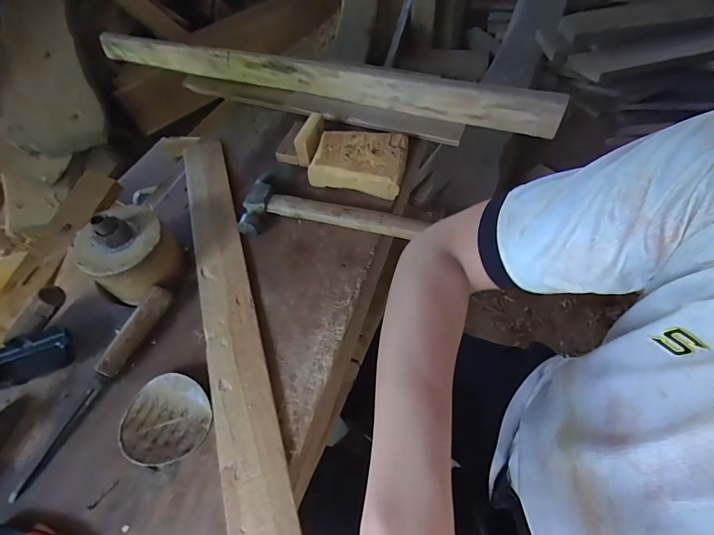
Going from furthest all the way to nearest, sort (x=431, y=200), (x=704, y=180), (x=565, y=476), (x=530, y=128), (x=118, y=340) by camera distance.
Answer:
(x=431, y=200), (x=530, y=128), (x=118, y=340), (x=565, y=476), (x=704, y=180)

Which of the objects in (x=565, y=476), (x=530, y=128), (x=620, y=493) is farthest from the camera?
(x=530, y=128)

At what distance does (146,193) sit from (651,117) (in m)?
1.91

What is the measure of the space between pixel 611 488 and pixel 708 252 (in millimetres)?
185

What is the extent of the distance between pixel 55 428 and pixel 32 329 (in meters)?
0.12

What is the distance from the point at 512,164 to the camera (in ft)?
4.99

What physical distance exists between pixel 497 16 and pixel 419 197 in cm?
110.5

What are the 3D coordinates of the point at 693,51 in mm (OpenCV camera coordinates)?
(1381, -888, 1522)

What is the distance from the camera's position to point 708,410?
21.0 cm

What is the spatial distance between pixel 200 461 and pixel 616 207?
0.42 m

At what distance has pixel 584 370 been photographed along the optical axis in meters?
0.33

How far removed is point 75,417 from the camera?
0.40 metres

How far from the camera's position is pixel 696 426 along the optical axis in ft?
0.69

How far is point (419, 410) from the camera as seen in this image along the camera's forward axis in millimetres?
261

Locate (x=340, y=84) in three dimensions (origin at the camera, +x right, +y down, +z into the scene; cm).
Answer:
(-2.8, -31.4, 63.5)

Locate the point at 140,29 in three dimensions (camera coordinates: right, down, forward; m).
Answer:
(-1.204, -1.327, 2.064)

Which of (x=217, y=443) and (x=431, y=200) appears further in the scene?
(x=431, y=200)

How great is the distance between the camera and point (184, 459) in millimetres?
371

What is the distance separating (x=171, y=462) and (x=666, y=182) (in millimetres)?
463

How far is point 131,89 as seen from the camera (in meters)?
1.57

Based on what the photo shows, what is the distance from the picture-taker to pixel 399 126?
605 mm

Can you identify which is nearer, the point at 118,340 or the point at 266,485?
the point at 266,485

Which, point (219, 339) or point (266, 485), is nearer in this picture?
point (266, 485)
